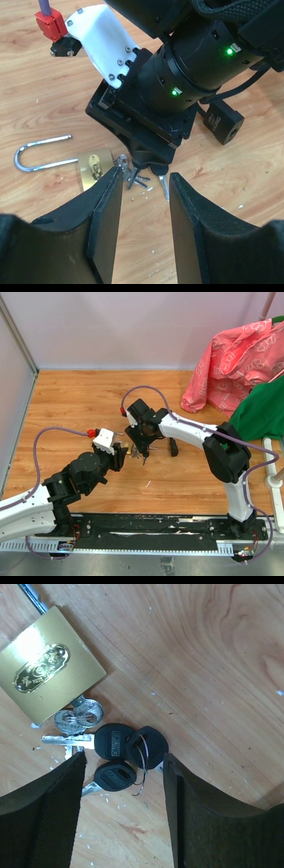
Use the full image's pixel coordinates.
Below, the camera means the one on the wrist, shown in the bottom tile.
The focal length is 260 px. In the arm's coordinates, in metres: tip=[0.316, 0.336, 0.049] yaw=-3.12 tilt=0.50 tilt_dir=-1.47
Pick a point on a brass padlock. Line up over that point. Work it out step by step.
Brass padlock: pixel (45, 672)
Where the gripper would land: (126, 744)
Offset right in the image ≈ -0.045 m
Offset up in the image ≈ 0.047 m
Image right, in the arm's axes = (cos(yaw), sin(yaw)) = (cos(-3.12), sin(-3.12)) = (-1.000, -0.022)
Image up, in the arm's axes = (-sin(yaw), cos(yaw)) = (0.022, -1.000)
Move = offset right × image right + offset up × image up = -0.045 × (-1.000, -0.022) + 0.047 × (0.022, -1.000) = (0.046, -0.046) m
Target = tip + move = (0.316, 0.336) + (0.046, -0.046) = (0.362, 0.290) m
Length of the move = √(0.046² + (-0.046)²) = 0.065 m
Already lined up (within 0.02 m)? 0.065 ≥ 0.02, so no
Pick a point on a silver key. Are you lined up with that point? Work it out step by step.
Silver key: pixel (77, 711)
Where the gripper would land: (126, 744)
Offset right in the image ≈ -0.031 m
Offset up in the image ≈ 0.021 m
Image right, in the arm's axes = (cos(yaw), sin(yaw)) = (cos(-3.12), sin(-3.12)) = (-1.000, -0.022)
Image up, in the arm's axes = (-sin(yaw), cos(yaw)) = (0.022, -1.000)
Move = offset right × image right + offset up × image up = -0.031 × (-1.000, -0.022) + 0.021 × (0.022, -1.000) = (0.031, -0.020) m
Target = tip + move = (0.316, 0.336) + (0.031, -0.020) = (0.347, 0.316) m
Length of the move = √(0.031² + (-0.020)²) = 0.037 m
Lined up (within 0.02 m)? 0.037 ≥ 0.02, so no
